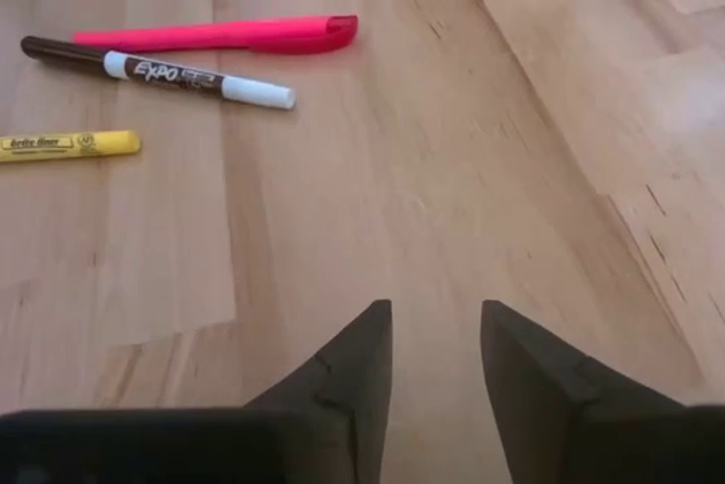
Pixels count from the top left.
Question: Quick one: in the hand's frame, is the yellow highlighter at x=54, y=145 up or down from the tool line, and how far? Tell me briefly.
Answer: Go 3.2 centimetres up.

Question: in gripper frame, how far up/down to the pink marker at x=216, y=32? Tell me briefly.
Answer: You'd move 7.7 centimetres up.

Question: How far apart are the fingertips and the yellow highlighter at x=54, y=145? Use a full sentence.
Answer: From the fingertips, the distance to the yellow highlighter at x=54, y=145 comes to 17.2 centimetres.

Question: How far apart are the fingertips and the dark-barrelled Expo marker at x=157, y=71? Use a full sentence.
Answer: From the fingertips, the distance to the dark-barrelled Expo marker at x=157, y=71 comes to 17.2 centimetres.

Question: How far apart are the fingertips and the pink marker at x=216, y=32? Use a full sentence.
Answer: From the fingertips, the distance to the pink marker at x=216, y=32 comes to 18.0 centimetres.

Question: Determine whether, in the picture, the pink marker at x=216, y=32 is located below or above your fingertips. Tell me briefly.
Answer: The pink marker at x=216, y=32 appears above the fingertips in the picture.

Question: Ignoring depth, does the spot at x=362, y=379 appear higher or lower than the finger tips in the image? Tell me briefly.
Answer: The spot at x=362, y=379 is lower in the image.

